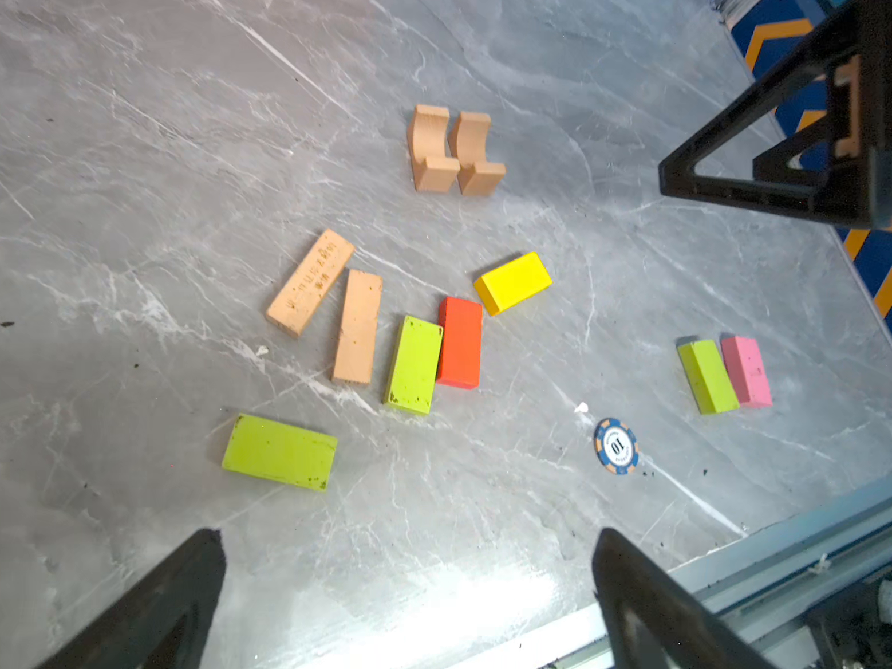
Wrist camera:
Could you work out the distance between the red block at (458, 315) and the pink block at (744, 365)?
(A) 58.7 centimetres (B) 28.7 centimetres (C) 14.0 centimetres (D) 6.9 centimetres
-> B
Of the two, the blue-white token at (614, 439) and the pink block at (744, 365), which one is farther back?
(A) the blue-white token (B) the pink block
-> B
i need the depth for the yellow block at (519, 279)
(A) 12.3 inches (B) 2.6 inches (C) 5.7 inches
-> A
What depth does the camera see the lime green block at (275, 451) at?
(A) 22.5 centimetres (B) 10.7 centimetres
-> A
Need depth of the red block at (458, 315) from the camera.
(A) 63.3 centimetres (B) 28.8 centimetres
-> B
